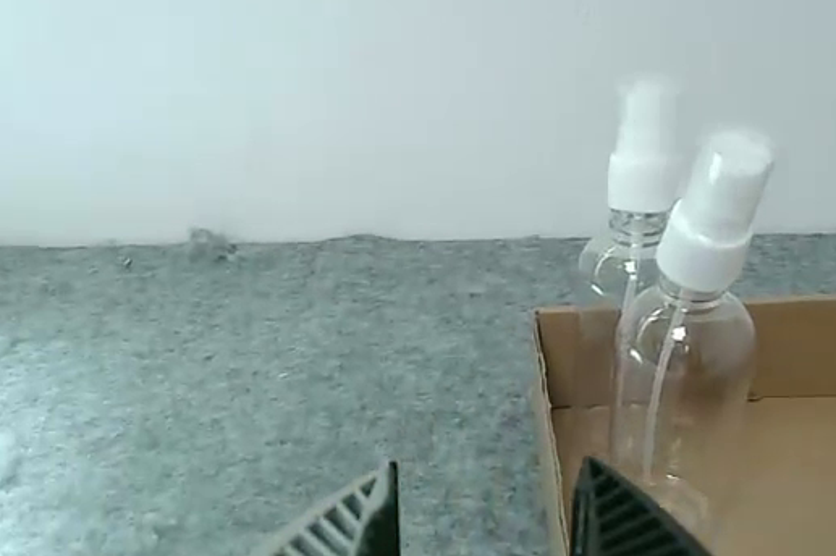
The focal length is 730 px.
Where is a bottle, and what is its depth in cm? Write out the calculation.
Position in the image: (684, 336)
Edges: (619, 325), (754, 339)
Size in pixels = sqrt((754 - 619)^2 + (339 - 325)^2) = 136 px
Actual size: about 4.2 cm
Distance from the camera = focal length * actual size / size in pixels = 730 * 4.2 / 136 = 22.5 cm
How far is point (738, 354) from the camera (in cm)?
22.4
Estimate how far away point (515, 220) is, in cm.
47.4
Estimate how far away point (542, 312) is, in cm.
30.0
